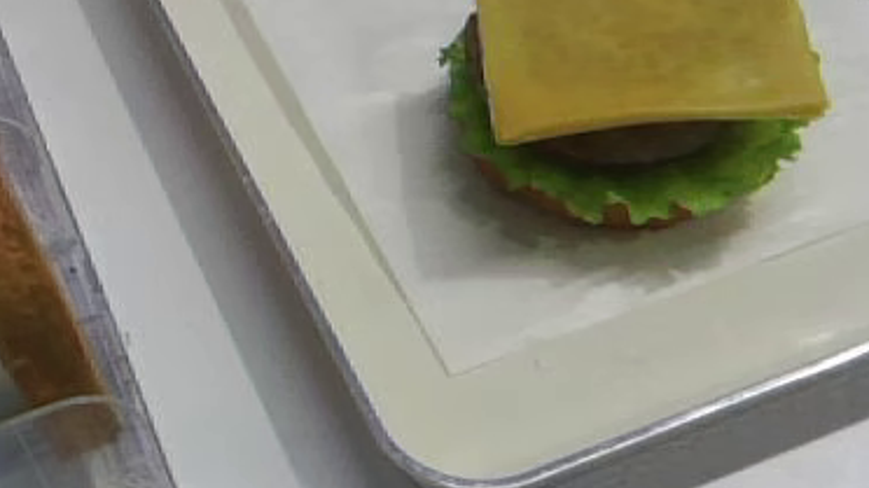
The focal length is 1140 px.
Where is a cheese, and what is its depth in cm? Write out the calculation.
Pixel: (655, 26)
Edge pixels: (483, 46), (802, 18)
Size in pixels = sqrt((802 - 483)^2 + (46 - 18)^2) = 320 px
True size ≈ 9.2 cm
Distance = focal length * true size / size in pixels = 1140 * 9.2 / 320 = 32.8 cm
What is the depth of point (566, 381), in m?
0.329
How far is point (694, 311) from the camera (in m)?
0.340
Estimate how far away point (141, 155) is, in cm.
39.9
